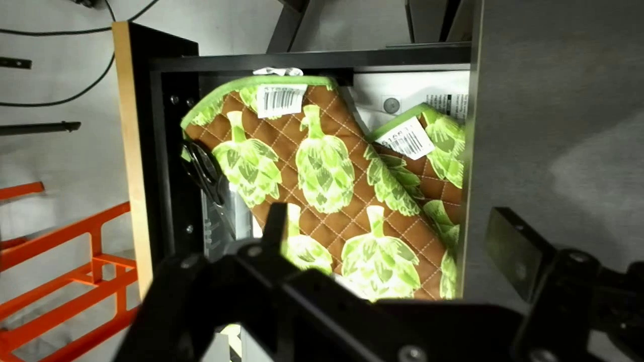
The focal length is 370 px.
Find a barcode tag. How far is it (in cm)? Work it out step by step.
Position in the image: (405, 140)
Opposite edges: (394, 127), (414, 159)
Apparent size = √((414 − 394)² + (159 − 127)²) = 38 px
Physical size ≈ 3.6 cm
Distance = focal length × physical size ÷ apparent size = 370 × 3.6 ÷ 38 = 35.1 cm
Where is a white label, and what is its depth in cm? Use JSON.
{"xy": [450, 103], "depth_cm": 33.8}
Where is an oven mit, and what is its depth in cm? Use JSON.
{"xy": [298, 159], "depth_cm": 36.4}
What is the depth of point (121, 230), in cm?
139.1
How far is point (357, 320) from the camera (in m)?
0.080
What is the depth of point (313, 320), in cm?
8.3
